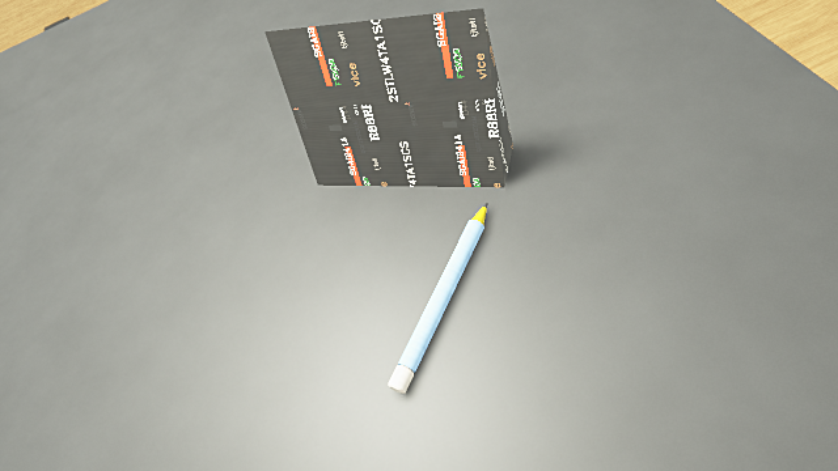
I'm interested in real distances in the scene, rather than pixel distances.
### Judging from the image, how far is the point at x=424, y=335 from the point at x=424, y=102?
136mm.

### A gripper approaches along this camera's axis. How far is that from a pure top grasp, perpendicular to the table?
38 degrees.

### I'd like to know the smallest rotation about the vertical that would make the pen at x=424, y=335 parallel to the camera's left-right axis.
63 degrees.

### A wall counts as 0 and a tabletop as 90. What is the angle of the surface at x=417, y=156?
19 degrees.

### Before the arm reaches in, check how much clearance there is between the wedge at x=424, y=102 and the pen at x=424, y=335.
17mm.

